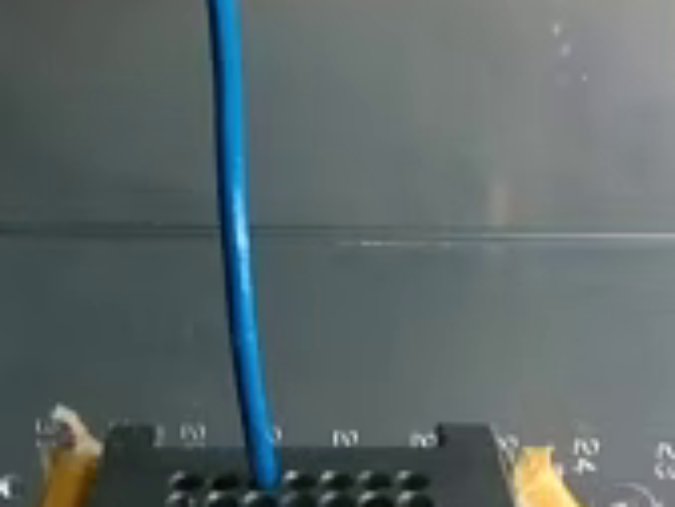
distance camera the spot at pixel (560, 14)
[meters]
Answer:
0.286
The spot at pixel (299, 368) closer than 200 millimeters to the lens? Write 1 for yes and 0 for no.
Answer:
0
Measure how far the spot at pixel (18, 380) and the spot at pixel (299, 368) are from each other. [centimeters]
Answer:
7.5
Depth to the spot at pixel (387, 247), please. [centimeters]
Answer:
29.9
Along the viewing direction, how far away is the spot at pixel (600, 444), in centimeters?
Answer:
30.3
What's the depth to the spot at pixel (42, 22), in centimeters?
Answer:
29.8
